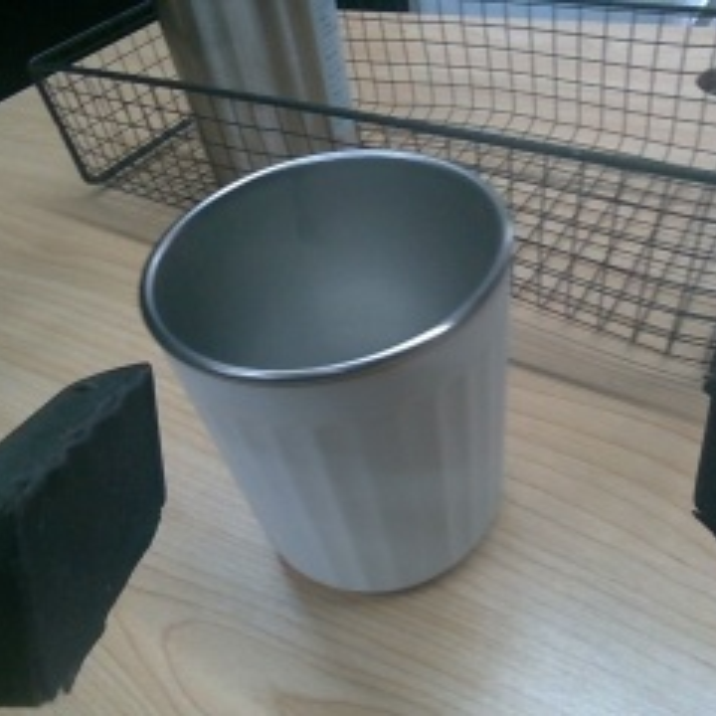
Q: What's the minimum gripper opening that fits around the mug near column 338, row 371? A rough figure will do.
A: roughly 7cm
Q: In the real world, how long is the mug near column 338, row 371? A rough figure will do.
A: roughly 12cm
